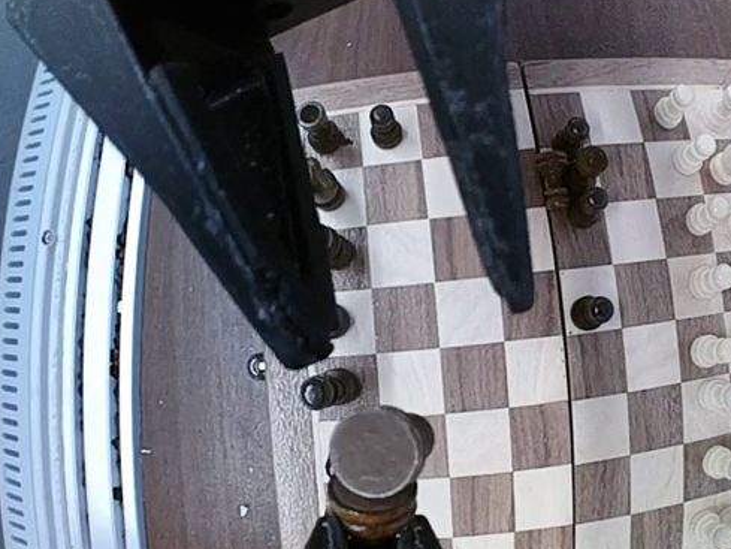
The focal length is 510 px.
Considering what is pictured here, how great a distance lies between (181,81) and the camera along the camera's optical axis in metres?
0.066

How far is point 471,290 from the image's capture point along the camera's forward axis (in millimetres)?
232

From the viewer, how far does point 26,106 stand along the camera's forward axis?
322mm

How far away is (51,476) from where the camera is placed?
0.898ft

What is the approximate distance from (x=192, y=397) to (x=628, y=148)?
0.270 metres

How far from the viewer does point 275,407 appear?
23.9 centimetres

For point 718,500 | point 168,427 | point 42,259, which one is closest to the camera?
point 718,500

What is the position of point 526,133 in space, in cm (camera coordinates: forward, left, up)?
(23.8, -8.0, 7.0)

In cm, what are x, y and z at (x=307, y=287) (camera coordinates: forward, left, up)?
(8.6, 1.0, -0.2)

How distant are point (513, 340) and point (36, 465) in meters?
0.310

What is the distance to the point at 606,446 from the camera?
8.30 inches

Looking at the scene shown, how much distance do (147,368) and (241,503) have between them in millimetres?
95

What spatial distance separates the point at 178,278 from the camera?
0.282 m

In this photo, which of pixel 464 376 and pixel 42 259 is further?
pixel 42 259

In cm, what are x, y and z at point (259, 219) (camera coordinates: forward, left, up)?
(7.7, 1.6, 0.9)

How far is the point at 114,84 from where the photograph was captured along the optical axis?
0.061 metres

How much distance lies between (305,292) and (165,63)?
43mm

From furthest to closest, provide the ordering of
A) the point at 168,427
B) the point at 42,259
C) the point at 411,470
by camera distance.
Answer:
the point at 42,259, the point at 168,427, the point at 411,470

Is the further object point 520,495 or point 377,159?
point 377,159

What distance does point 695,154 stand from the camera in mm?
205

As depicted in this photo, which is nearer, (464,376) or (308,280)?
(308,280)

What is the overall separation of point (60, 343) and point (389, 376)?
0.708ft

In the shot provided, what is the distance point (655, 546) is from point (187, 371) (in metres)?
0.267
